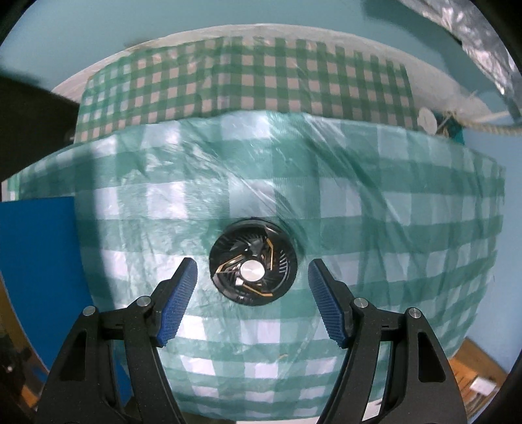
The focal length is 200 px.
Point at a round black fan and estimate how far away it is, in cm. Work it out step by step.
Position in the image: (253, 261)
Endpoints: (212, 281), (291, 244)
Apparent size = sqrt((291 - 212)^2 + (281 - 244)^2) = 87 px
Real size ≈ 5.7 cm
Depth = focal length * real size / apparent size = 200 * 5.7 / 87 = 13.1 cm
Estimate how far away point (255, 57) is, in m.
0.427
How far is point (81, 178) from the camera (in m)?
0.149
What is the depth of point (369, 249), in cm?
14.6
